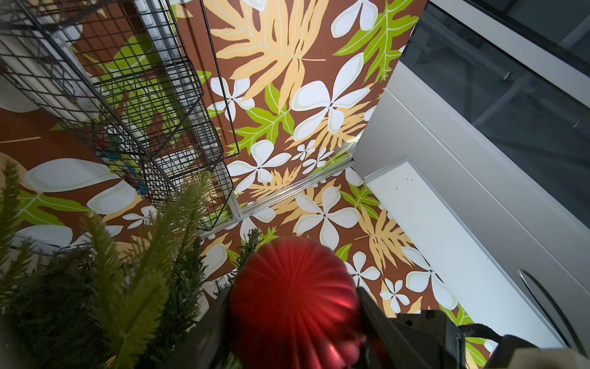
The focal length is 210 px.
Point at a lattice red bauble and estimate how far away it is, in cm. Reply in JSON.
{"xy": [293, 299], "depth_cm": 7.1}
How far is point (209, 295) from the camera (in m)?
0.684
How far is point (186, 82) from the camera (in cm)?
31.5
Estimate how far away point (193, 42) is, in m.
0.309
